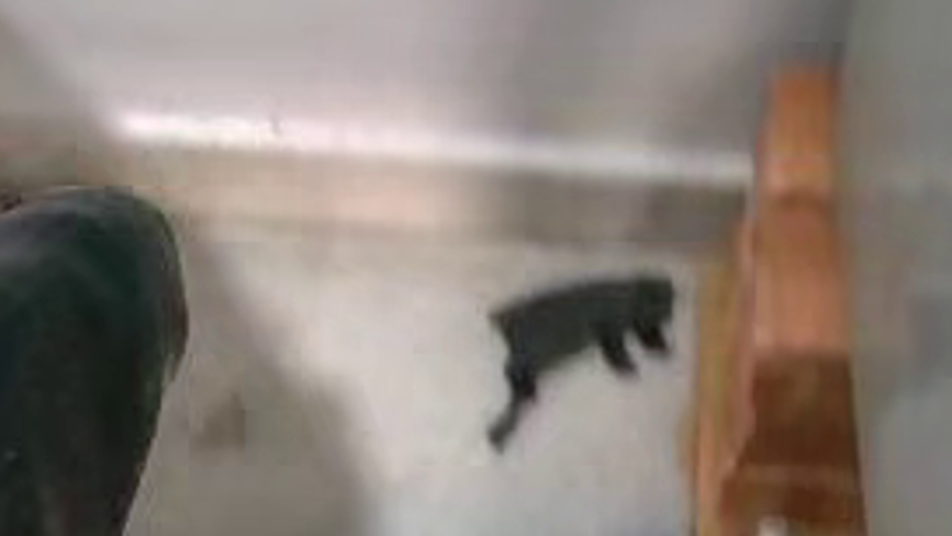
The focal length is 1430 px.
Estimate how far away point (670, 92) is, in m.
0.868
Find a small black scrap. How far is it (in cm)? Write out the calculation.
Pixel: (561, 324)
Opposite edges: (504, 375), (669, 282)
Size in pixels = sqrt((669 - 504)^2 + (375 - 282)^2) = 189 px
Actual size: about 12.7 cm
Depth = focal length * actual size / size in pixels = 1430 * 12.7 / 189 = 96.1 cm
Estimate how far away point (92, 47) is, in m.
0.881
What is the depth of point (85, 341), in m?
0.082
